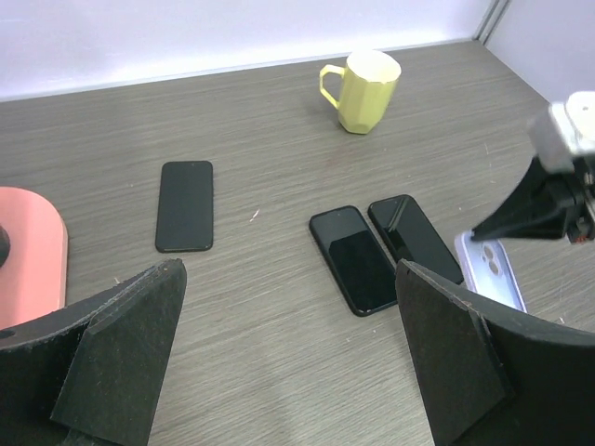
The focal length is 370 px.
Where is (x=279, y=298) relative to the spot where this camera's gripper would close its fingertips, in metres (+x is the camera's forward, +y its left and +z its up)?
(0.283, 0.019, -0.069)

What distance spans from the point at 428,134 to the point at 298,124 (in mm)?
228

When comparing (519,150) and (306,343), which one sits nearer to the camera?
(306,343)

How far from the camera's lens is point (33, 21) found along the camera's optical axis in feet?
1.722

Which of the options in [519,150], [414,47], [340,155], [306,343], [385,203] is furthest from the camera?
[414,47]

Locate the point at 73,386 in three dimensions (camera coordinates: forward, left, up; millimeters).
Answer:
(75, 46, -34)

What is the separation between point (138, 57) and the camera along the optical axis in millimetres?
617

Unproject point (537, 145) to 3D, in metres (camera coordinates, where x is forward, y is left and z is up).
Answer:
(0.258, -0.171, 0.057)

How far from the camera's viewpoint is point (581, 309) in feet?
1.552

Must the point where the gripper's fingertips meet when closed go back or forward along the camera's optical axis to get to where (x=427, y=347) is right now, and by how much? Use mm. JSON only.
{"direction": "back", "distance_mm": 32}

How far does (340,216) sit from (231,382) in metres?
0.250

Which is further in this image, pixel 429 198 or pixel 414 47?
pixel 414 47

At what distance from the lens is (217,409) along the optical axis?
0.359 m

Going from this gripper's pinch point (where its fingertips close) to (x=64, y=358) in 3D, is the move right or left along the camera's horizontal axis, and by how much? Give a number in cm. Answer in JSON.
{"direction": "left", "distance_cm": 4.3}

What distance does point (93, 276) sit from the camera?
42.0cm

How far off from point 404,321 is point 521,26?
937 millimetres

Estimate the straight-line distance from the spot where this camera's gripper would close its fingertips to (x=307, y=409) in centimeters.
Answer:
27.7

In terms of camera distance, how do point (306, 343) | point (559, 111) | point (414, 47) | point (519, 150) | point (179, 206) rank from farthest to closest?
1. point (414, 47)
2. point (519, 150)
3. point (179, 206)
4. point (306, 343)
5. point (559, 111)

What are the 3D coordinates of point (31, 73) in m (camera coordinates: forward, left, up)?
(0.574, 0.425, 0.240)

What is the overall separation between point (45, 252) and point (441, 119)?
645mm

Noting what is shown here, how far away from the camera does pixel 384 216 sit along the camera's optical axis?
510 mm

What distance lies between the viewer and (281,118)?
0.614m

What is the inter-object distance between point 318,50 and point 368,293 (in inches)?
21.26

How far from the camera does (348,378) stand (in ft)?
1.281

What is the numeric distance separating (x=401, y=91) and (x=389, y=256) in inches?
14.91

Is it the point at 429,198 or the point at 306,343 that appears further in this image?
the point at 429,198

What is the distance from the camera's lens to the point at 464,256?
386mm
